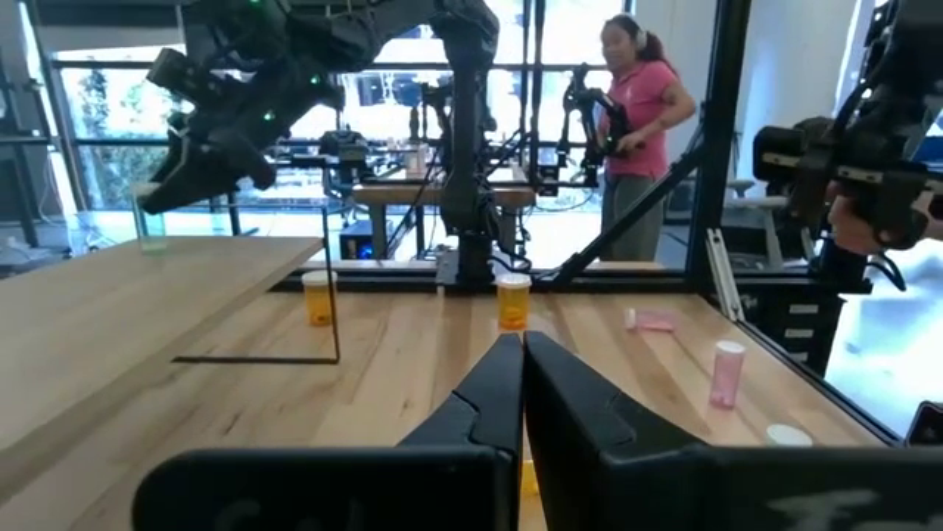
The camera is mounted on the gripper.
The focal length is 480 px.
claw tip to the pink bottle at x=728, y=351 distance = 0.409 meters
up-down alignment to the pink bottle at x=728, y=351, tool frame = 0.169 meters down
